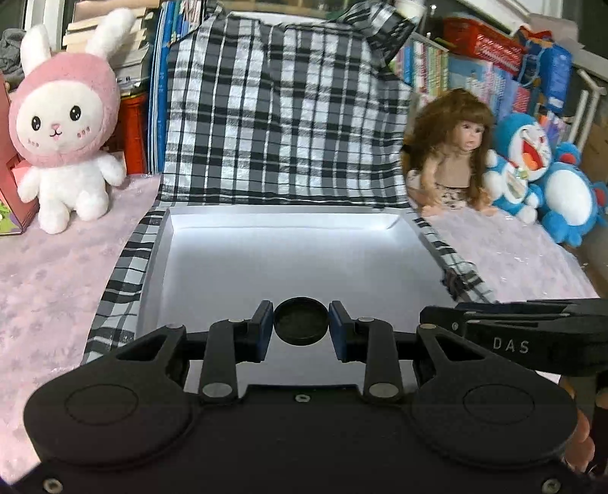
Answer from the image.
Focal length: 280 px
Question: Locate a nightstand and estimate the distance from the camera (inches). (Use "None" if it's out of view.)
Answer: None

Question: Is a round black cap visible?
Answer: Yes.

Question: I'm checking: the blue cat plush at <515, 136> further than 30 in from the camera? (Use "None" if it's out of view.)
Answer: No.

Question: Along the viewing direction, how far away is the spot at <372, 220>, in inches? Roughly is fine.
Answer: ~14 in.

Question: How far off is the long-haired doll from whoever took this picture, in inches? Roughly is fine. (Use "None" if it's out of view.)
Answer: ~18 in.

